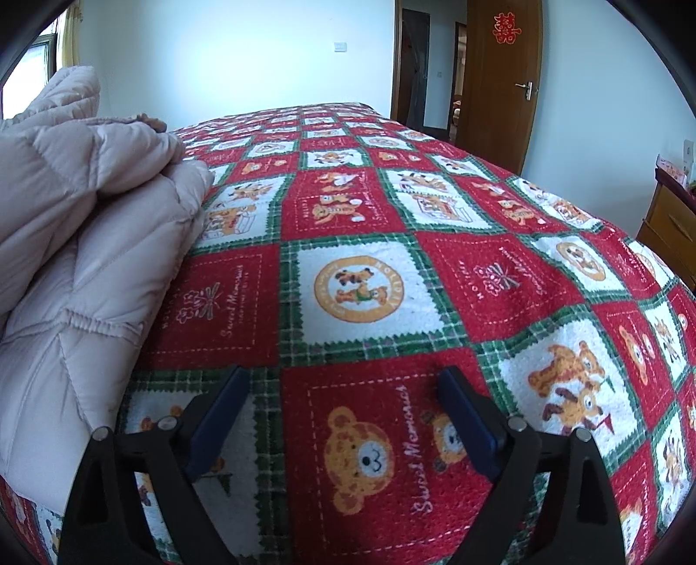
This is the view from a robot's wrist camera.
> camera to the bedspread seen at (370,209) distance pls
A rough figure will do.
216 millimetres
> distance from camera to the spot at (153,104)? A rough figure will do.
1344 millimetres
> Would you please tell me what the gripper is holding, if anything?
It isn't holding anything.
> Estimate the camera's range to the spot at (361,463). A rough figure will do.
87 millimetres
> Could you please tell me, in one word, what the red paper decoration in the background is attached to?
Door
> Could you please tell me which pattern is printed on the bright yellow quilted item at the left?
It's plain pale grey-beige, not yellow.
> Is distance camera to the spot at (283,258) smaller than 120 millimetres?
nope
